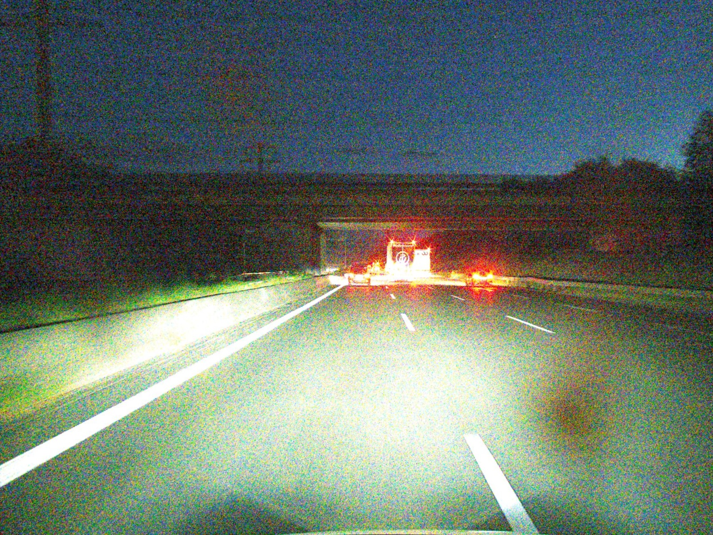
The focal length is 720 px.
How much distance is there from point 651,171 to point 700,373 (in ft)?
222

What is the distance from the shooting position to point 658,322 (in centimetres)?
2064

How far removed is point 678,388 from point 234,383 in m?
5.95

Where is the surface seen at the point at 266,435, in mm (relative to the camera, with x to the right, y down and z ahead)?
(-851, 1519, 6880)

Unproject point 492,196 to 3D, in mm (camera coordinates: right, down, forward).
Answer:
(9042, -4486, 47664)

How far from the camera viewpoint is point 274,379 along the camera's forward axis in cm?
1017

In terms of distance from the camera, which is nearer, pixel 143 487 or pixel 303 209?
pixel 143 487

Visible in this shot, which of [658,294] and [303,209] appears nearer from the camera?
[658,294]

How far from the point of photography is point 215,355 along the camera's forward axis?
12.9m

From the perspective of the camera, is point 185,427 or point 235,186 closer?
point 185,427

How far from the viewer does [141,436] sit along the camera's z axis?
272 inches

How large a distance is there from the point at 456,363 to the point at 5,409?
22.5 feet

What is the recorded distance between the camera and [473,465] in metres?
5.73

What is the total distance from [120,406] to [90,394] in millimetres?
1110

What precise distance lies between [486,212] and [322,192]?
11813 millimetres

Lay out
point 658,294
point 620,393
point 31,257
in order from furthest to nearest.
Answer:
point 31,257
point 658,294
point 620,393

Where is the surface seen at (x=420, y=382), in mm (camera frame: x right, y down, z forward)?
(871, 1493, 9824)

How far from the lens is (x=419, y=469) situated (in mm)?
5601

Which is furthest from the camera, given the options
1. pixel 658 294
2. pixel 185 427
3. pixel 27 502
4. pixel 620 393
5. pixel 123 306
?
pixel 658 294

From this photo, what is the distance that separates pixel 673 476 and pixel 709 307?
25.3m

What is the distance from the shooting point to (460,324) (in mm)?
19823

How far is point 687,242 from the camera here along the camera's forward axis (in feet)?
148

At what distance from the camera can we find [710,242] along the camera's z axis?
42142 millimetres
